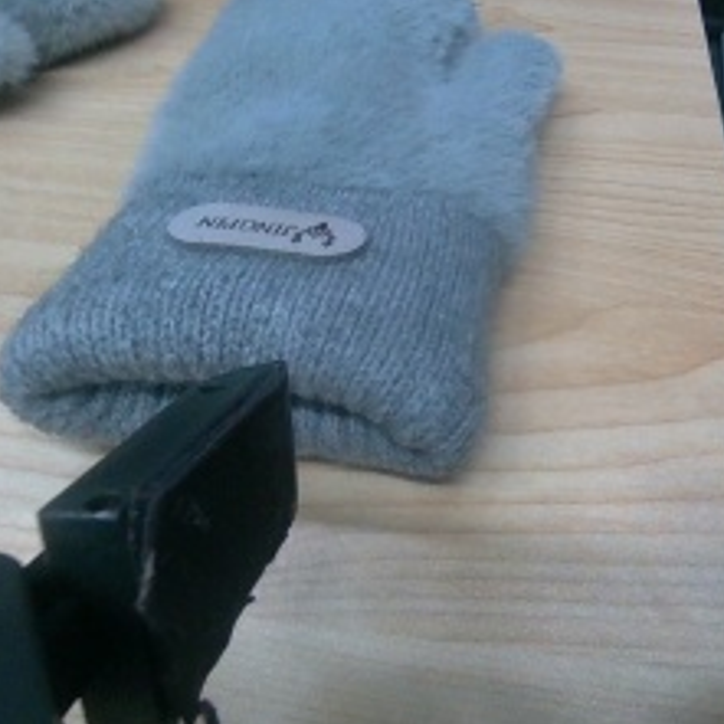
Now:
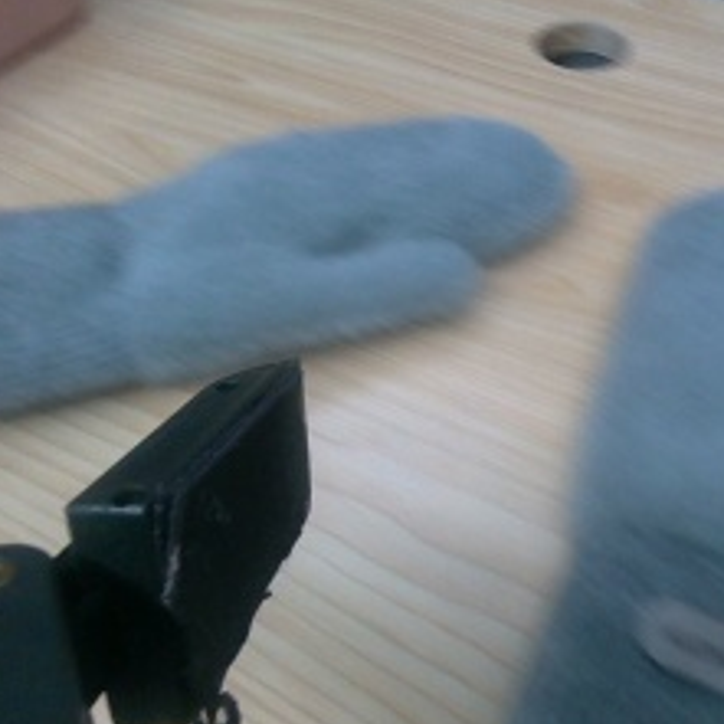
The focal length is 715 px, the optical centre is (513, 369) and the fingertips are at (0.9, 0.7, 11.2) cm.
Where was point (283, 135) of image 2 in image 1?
out of view
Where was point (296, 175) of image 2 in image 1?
out of view
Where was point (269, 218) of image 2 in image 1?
out of view
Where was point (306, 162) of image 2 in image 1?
out of view
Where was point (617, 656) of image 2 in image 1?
[142, 251]
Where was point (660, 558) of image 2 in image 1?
[213, 182]
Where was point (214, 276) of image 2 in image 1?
out of view
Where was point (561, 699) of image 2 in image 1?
[67, 301]
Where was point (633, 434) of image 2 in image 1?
[198, 116]
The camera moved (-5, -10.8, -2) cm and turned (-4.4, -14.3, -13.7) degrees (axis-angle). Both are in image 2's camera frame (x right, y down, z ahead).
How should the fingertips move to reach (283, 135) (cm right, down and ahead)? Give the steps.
Same point in image 1: out of view, so can't triangulate
Depth ≈ 26.8 cm
Right of the camera = (x - centre x) * depth / focal length = (283 - 513) * 26.8 / 715 = -8.6 cm
Down from the camera = (y - centre y) * depth / focal length = (135 - 369) * 26.8 / 715 = -8.8 cm
Offset = (right, down, depth) - fingertips = (-8.6, -8.8, 26.8) - (0.9, 0.7, 11.2) = (-9.5, -9.5, 15.6) cm
Would closing now pinch that exact spot? no
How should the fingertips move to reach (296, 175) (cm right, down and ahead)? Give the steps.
Same point in image 1: out of view, so can't triangulate
Depth ≈ 25.3 cm
Right of the camera = (x - centre x) * depth / focal length = (296 - 513) * 25.3 / 715 = -7.7 cm
Down from the camera = (y - centre y) * depth / focal length = (175 - 369) * 25.3 / 715 = -6.9 cm
Offset = (right, down, depth) - fingertips = (-7.7, -6.9, 25.3) - (0.9, 0.7, 11.2) = (-8.6, -7.6, 14.1) cm
Would closing now pinch that exact spot? no
